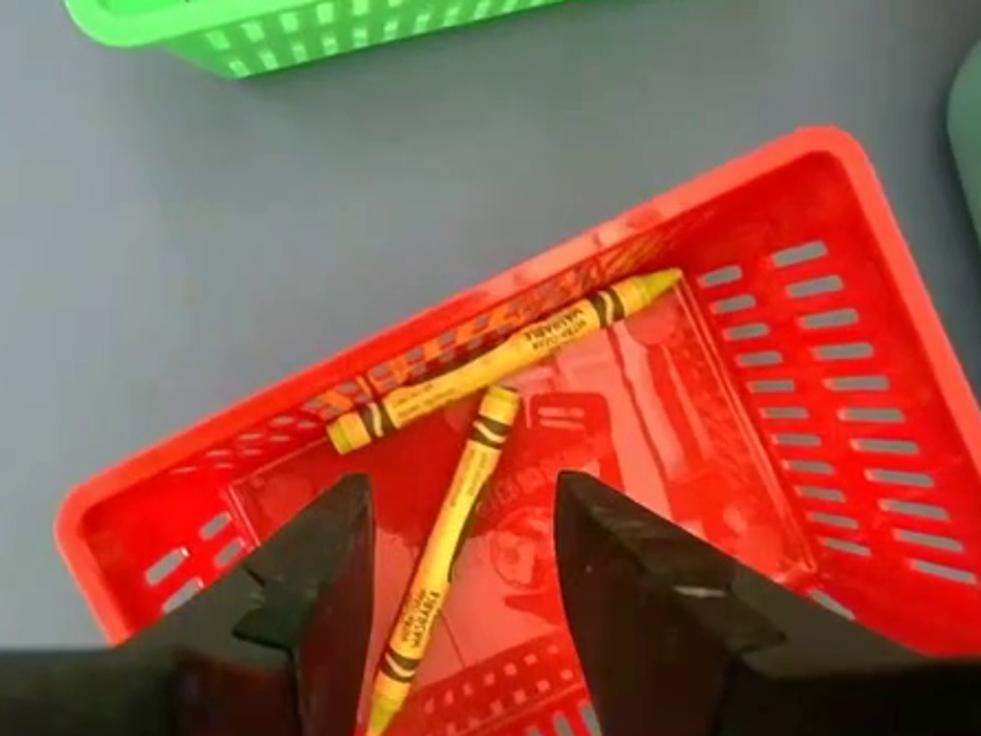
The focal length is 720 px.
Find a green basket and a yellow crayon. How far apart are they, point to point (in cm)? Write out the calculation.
Green basket: pixel (281, 27), depth ≈ 13.5 cm
Yellow crayon: pixel (629, 296), depth ≈ 16.8 cm
Offset across the image ≈ 8.9 cm
Depth offset = 16.8 - 13.5 = 3.3 cm
Total distance = √(offset across the image² + depth offset²) = √(8.9² + 3.3²) = 9.5 cm
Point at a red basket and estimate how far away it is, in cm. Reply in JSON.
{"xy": [766, 406], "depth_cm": 17.0}
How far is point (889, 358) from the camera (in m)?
0.13
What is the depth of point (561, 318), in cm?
16.6
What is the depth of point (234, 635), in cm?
5.9
